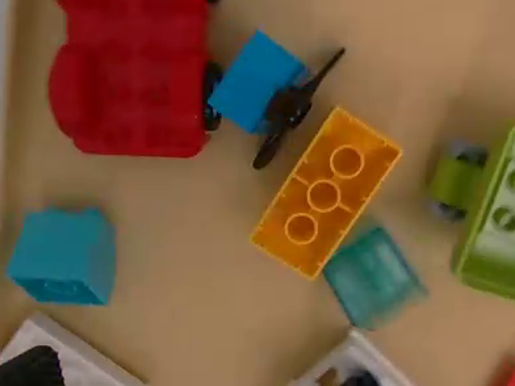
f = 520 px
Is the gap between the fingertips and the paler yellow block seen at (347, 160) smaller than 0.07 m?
no
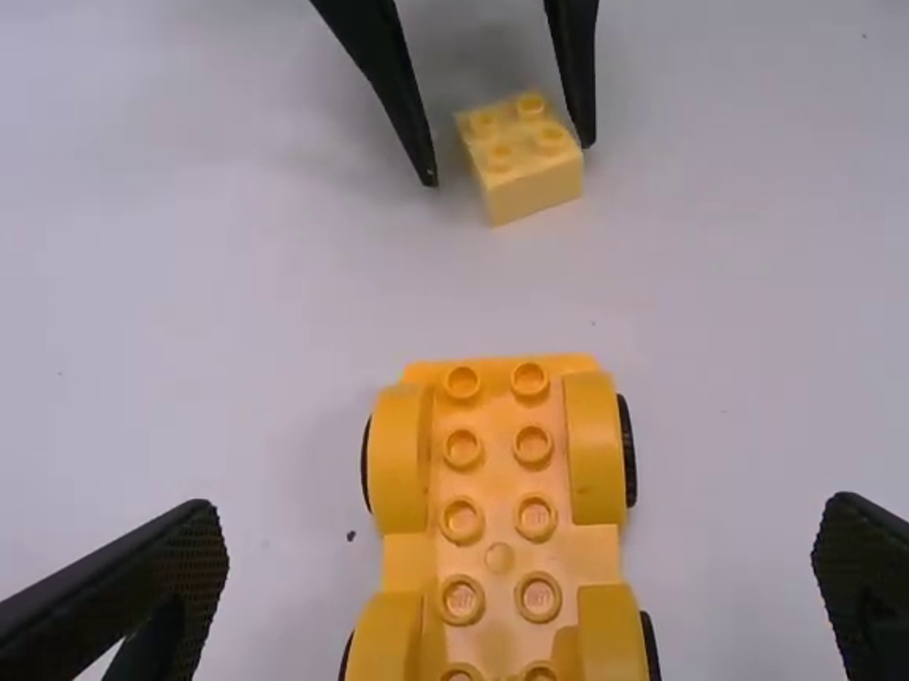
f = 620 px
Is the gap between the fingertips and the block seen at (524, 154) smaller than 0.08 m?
no
